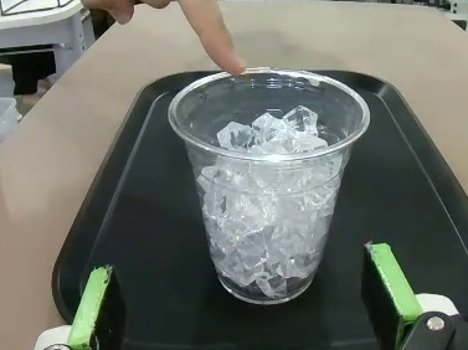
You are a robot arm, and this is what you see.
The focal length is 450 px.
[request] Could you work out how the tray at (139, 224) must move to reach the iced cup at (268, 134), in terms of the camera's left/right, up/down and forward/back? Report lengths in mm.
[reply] right by 84, then up by 61, then back by 63
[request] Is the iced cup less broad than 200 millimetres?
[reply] Yes.
